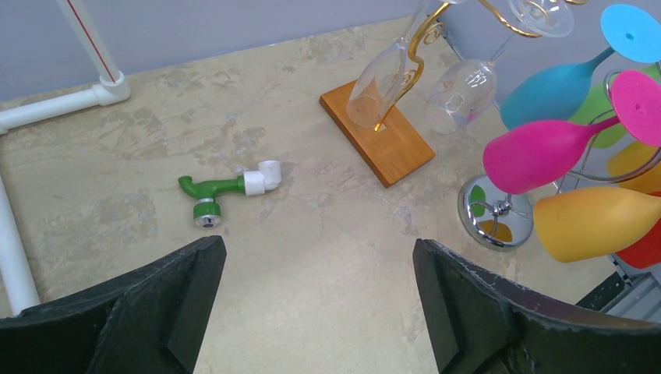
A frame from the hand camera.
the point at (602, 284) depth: 62.3 centimetres
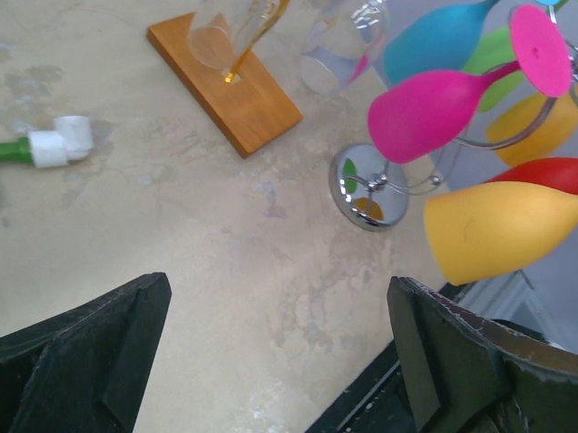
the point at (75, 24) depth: 48.7 centimetres
